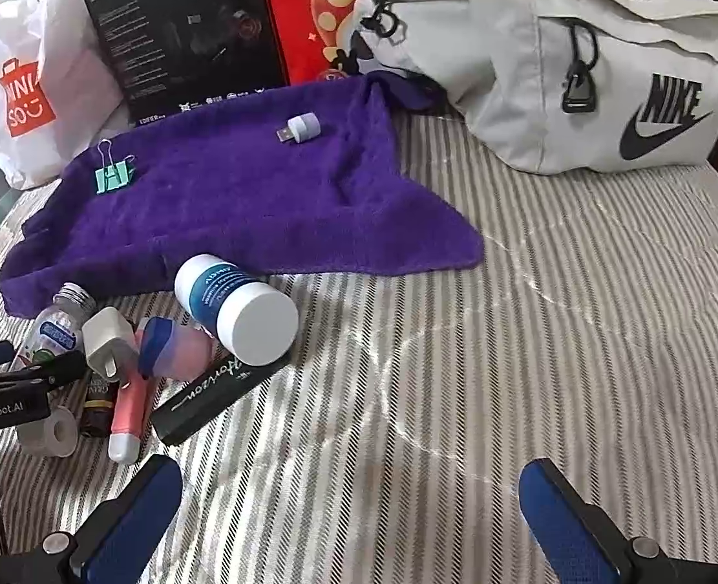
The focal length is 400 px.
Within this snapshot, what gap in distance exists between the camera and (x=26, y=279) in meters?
0.225

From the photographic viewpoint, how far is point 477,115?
27.4cm

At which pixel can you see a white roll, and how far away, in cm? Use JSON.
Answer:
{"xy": [50, 432], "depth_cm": 15.9}

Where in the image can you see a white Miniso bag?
(33, 80)

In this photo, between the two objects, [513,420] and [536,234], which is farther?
[536,234]

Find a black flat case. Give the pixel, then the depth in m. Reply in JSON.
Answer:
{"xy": [214, 390], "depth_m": 0.177}

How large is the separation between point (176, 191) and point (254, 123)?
0.103 metres

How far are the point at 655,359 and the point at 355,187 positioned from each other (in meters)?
0.215

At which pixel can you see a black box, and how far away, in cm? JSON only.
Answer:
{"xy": [189, 22], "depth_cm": 31.8}

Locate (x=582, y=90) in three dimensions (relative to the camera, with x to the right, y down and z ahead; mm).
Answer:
(144, -137, 207)

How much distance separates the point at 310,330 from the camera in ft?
0.671

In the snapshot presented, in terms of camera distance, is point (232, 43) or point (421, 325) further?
point (232, 43)

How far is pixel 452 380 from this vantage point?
0.178 metres

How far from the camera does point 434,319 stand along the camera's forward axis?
0.659ft

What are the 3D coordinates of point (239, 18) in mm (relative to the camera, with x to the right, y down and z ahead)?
(-115, -280, 319)

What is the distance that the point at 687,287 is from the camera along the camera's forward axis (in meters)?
0.196

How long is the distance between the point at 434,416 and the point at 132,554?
134 mm

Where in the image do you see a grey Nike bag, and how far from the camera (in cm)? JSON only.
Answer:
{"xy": [570, 54], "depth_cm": 19.5}

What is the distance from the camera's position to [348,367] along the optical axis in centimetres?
18.8

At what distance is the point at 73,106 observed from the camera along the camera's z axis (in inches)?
13.52

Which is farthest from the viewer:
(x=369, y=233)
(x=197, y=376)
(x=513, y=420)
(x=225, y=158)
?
(x=225, y=158)

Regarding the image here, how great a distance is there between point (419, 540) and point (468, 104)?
0.288 metres
